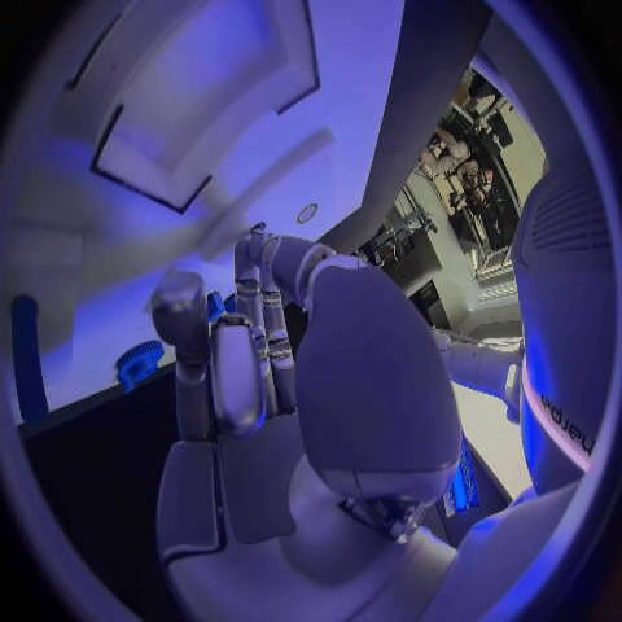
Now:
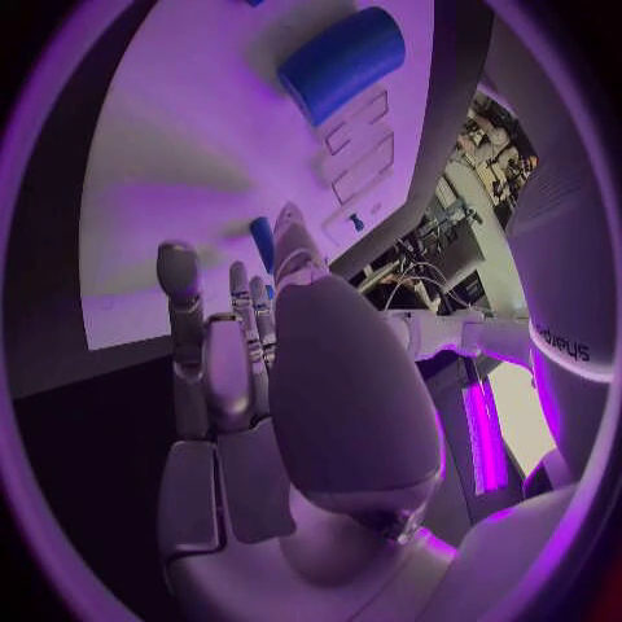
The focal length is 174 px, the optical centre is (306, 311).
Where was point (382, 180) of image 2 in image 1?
[316, 160]
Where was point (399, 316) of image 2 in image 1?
hidden
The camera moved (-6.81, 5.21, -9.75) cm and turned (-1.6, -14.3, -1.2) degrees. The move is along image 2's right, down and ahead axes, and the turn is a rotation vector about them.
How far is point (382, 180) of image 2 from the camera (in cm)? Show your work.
Match in image 1: (316, 160)
Lens distortion: too large to triangulate
Depth ≈ 19.6 cm
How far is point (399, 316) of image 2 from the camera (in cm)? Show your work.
Match in image 1: hidden, so can't triangulate
Depth ≈ 38.1 cm
